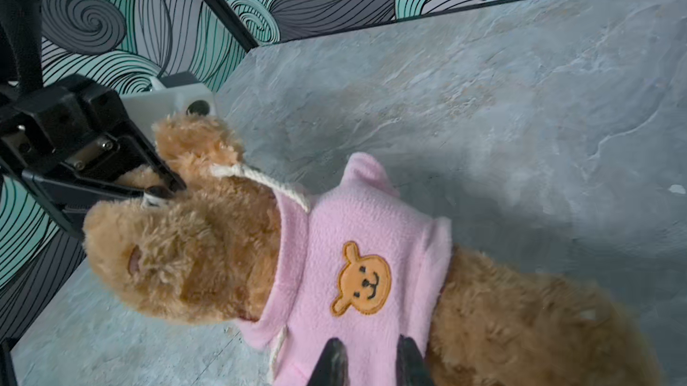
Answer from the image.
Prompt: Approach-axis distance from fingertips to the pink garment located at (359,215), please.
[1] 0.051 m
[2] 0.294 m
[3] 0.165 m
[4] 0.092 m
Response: [4] 0.092 m

